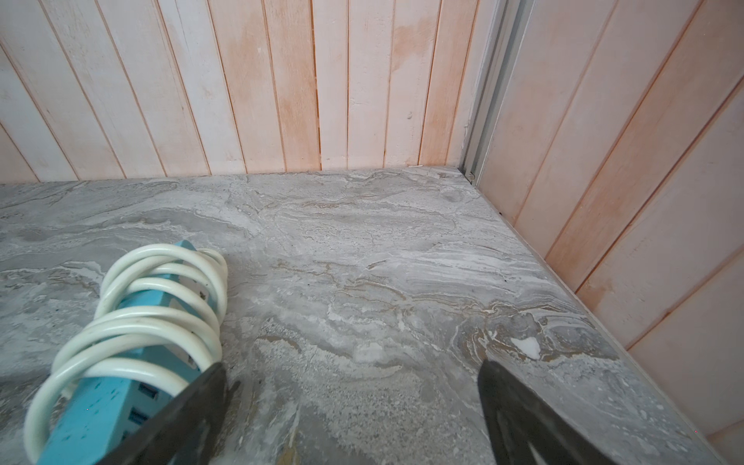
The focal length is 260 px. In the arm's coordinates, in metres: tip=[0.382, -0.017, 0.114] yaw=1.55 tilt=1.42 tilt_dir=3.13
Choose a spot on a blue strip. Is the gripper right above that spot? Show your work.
Blue strip: pixel (100, 410)
Spot straight below the gripper: below the picture
Offset right in the picture ≈ -0.116 m
Offset up in the picture ≈ 0.001 m
Picture right, in the arm's axes = (cos(yaw), sin(yaw)) = (cos(1.55), sin(1.55)) = (0.021, 1.000)
Picture up, in the arm's axes = (-sin(yaw), cos(yaw)) = (-1.000, 0.021)
Move = offset right × picture right + offset up × picture up = -0.116 × (0.021, 1.000) + 0.001 × (-1.000, 0.021) = (-0.003, -0.116) m
Goal = tip + move = (0.382, -0.017) + (-0.003, -0.116) = (0.379, -0.133) m
Distance to move = √((-0.003)² + (-0.116)²) = 0.116 m
Lined up (within 0.02 m)? 0.116 ≥ 0.02, so no
